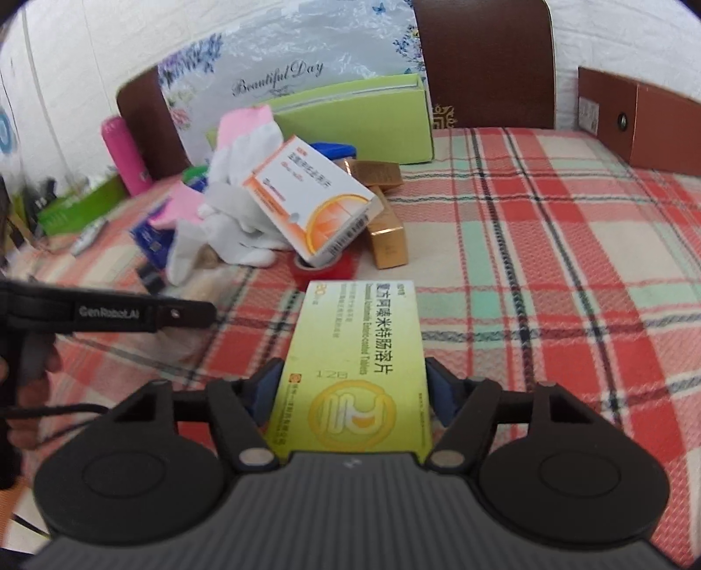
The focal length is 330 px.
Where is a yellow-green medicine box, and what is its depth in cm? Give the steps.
Location: (359, 350)
Edges: (283, 368), (426, 370)
Apparent span = sqrt((426 - 283)^2 + (370 - 368)^2) = 143 px
Physical span: about 5.8 cm
Distance = focal length * physical span / apparent span = 330 * 5.8 / 143 = 13.4 cm
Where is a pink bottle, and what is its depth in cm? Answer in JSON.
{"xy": [122, 153], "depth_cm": 53.1}
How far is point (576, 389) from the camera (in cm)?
13.6
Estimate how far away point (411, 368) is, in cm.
12.5
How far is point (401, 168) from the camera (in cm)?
36.1
